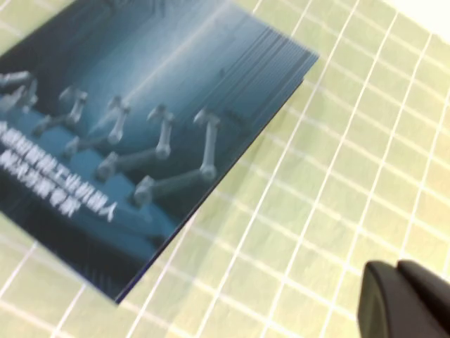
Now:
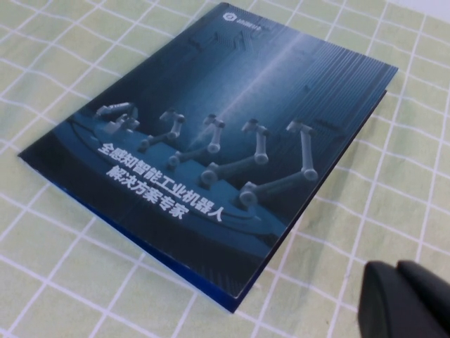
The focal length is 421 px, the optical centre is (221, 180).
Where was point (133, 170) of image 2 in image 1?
[26, 156]
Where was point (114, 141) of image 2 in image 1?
[8, 120]
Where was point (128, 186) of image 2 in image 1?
[18, 176]
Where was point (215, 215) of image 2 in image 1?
[107, 213]
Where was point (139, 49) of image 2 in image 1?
[45, 2]
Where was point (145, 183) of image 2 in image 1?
[38, 172]
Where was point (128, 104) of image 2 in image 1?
[27, 74]
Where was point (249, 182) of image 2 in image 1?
[147, 177]
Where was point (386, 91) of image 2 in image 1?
[302, 81]
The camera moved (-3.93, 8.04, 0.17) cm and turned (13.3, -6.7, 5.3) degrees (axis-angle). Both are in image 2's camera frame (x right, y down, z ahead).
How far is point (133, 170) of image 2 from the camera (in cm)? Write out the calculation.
Same point in image 1: (26, 156)
Lens distortion: small
With the camera's turn undone = (26, 156) rotated by (-13.3, 6.7, -5.3) degrees = (83, 269)
Parallax in y = 269 - 170 = 99 px
Pixels from centre = 269 - 180 = 89 px
Depth = (focal length * move down - pixels from centre * move ahead) / parallax = (421 * 8.04 - 89 * 0.17) / 99 = (3384.84 - 15.13) / 99 = 3369.71 / 99 = 34.0 cm
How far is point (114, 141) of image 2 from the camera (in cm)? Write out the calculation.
Same point in image 1: (8, 120)
Lens distortion: small
With the camera's turn undone = (8, 120) rotated by (-13.3, 6.7, -5.3) degrees = (67, 235)
Parallax in y = 235 - 141 = 94 px
Pixels from centre = 235 - 180 = 55 px
Depth = (focal length * move down - pixels from centre * move ahead) / parallax = (421 * 8.04 - 55 * 0.17) / 94 = (3384.84 - 9.35) / 94 = 3375.49 / 94 = 35.9 cm
